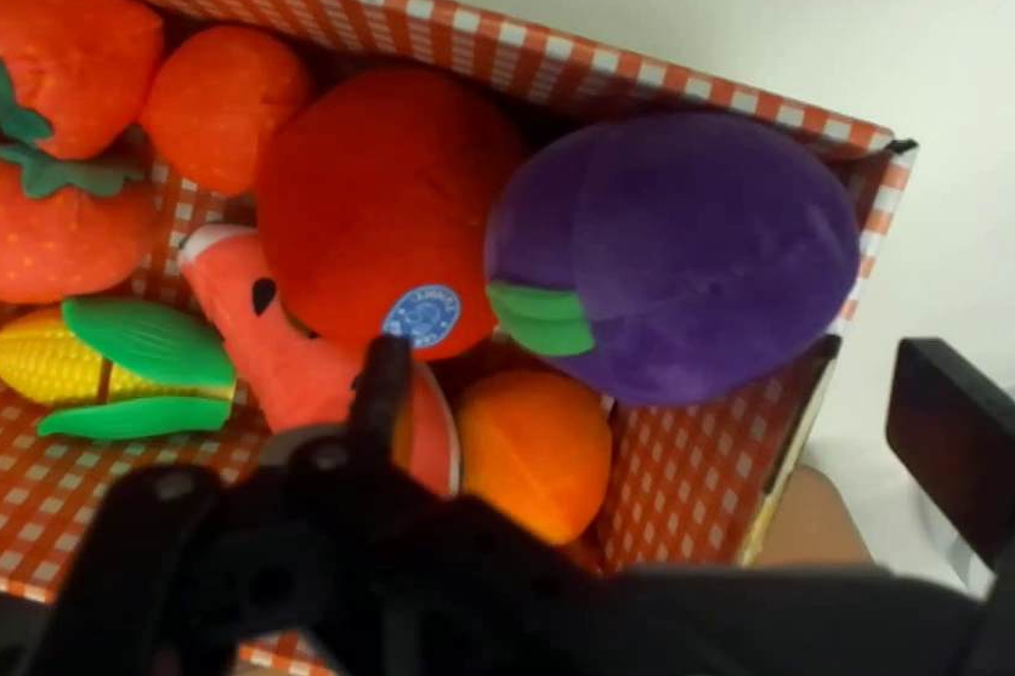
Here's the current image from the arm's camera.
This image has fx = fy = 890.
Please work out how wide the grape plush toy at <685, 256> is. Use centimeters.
8.1 cm
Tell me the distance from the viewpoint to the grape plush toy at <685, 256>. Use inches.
7.0 in
